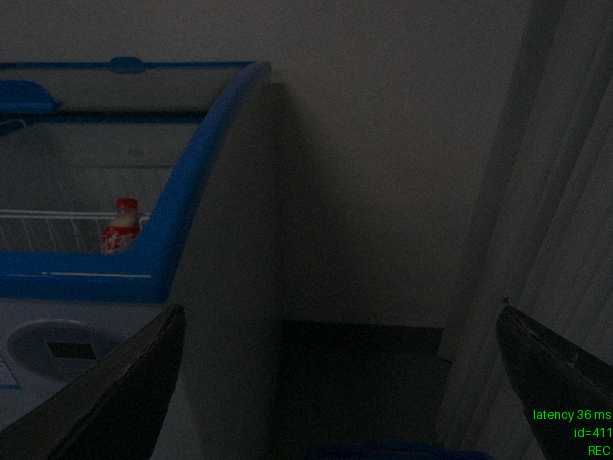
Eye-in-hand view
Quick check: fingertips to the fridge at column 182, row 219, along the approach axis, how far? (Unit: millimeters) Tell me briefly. About 194 mm.
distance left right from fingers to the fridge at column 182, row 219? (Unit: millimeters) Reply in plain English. 108 mm left to line up with the fridge at column 182, row 219.
